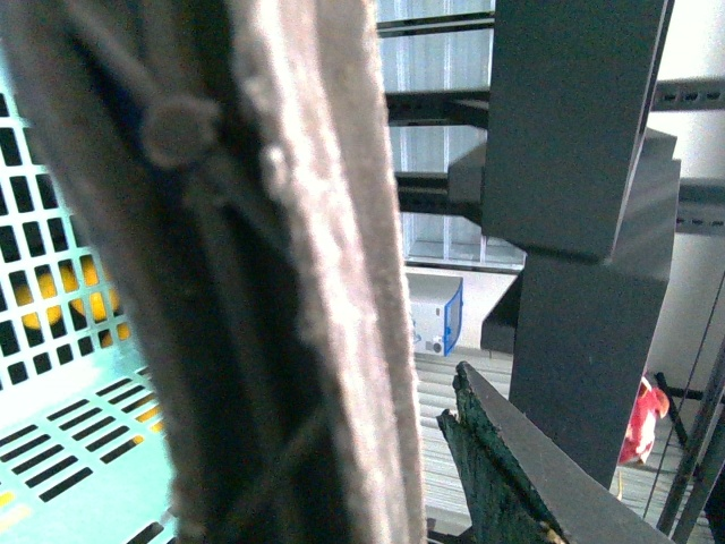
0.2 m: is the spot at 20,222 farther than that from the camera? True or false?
true
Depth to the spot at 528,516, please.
The spot at 528,516 appears at a camera distance of 0.066 m.
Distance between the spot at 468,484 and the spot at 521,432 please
The real-world distance between the spot at 468,484 and the spot at 521,432 is approximately 0.022 m.
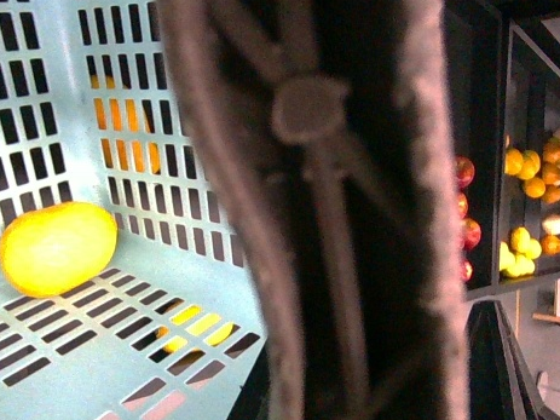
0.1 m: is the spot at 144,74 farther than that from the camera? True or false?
true
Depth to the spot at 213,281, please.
The spot at 213,281 appears at a camera distance of 0.306 m.
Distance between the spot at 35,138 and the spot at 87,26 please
The real-world distance between the spot at 35,138 and the spot at 87,26 is approximately 0.078 m.
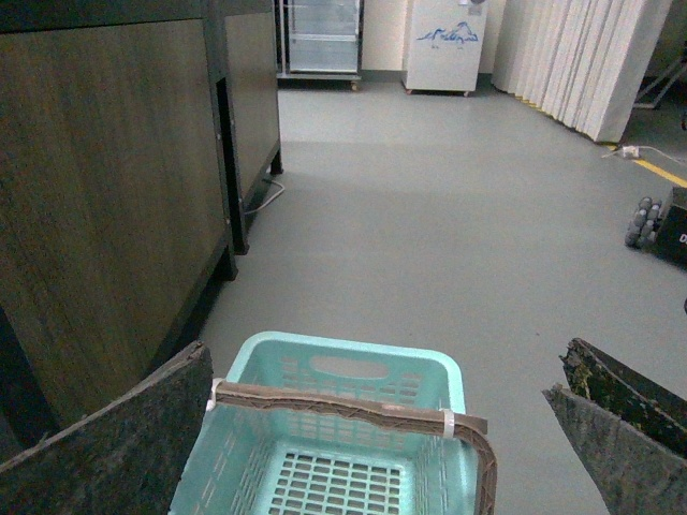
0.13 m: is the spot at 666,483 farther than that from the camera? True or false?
false
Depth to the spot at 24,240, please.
The spot at 24,240 appears at a camera distance of 0.383 m.
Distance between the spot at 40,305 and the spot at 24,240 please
The real-world distance between the spot at 40,305 and the spot at 24,240 is approximately 0.064 m.
